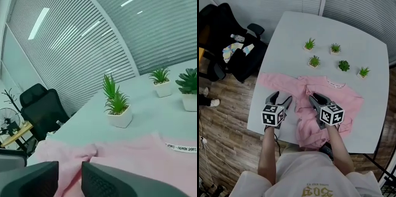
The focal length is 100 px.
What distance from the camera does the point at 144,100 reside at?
34.5 cm

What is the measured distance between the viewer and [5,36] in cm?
109.4

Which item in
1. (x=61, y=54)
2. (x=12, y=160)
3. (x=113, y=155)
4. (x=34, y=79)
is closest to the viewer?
(x=12, y=160)

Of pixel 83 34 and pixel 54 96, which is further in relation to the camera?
pixel 54 96

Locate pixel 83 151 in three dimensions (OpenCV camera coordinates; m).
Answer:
(-0.029, 0.113, 0.184)

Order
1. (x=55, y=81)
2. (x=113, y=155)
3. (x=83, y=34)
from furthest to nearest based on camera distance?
(x=55, y=81), (x=83, y=34), (x=113, y=155)

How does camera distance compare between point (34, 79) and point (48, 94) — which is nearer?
point (48, 94)

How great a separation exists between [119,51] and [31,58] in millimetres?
1130

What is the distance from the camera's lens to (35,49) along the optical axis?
1.00 metres

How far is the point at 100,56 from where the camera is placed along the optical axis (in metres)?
0.78

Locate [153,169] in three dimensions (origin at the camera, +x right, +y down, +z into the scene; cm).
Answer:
(9.0, 10.1, 11.9)

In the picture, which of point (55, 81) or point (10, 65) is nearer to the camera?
point (55, 81)

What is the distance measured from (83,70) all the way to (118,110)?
0.73 meters

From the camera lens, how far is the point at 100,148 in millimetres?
206

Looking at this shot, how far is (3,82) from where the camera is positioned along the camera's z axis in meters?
2.11

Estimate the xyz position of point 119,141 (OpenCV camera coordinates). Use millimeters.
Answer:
(52, 97, 215)

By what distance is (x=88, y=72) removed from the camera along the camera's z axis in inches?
35.06

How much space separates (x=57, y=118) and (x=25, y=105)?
421 millimetres

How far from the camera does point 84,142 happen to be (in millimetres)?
263

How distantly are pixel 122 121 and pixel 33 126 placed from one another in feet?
3.72

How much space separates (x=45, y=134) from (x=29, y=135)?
6.538ft

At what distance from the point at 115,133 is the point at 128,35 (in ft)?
2.18

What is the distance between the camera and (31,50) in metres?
1.03
